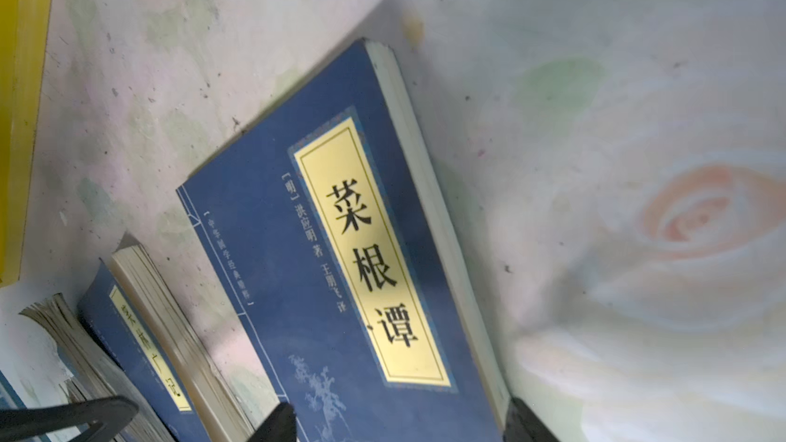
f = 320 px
The side of the image the navy book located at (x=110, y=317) must move toward to reach the yellow title label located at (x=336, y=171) is the right.
The navy book is the target; the vertical direction the yellow title label needs to travel in the image is down.
the depth move for the yellow title label to reach the navy book, relative to the camera, is farther
